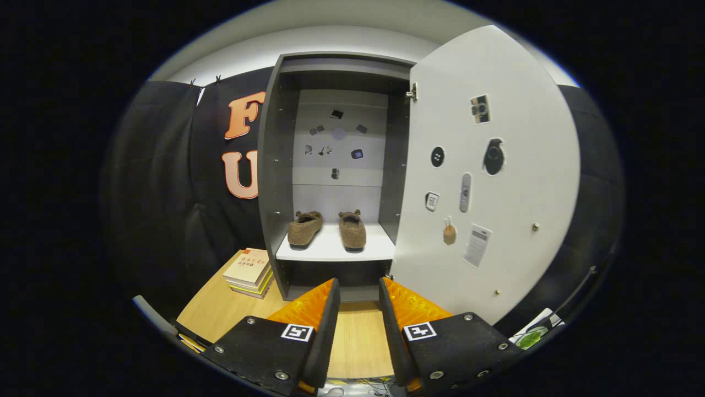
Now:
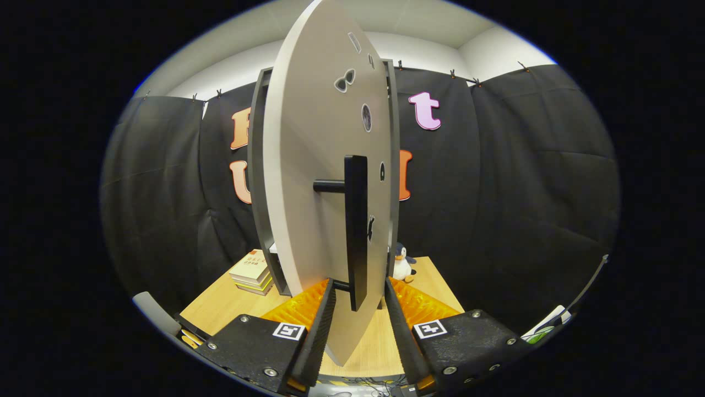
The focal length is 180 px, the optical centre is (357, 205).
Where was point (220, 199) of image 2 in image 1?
[209, 192]
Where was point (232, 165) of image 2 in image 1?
[225, 156]
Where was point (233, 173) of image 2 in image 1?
[226, 165]
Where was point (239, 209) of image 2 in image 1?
[230, 204]
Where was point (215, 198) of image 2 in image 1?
[204, 191]
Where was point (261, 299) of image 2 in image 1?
[260, 302]
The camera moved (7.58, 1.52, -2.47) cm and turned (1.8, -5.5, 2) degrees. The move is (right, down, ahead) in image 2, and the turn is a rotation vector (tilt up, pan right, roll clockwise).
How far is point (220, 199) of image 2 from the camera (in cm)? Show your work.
Same point in image 1: (209, 192)
Lens distortion: too large to triangulate
Estimated depth ≈ 79.1 cm
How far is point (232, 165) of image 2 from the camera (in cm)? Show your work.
Same point in image 1: (225, 156)
Lens distortion: too large to triangulate
Estimated depth ≈ 75.7 cm
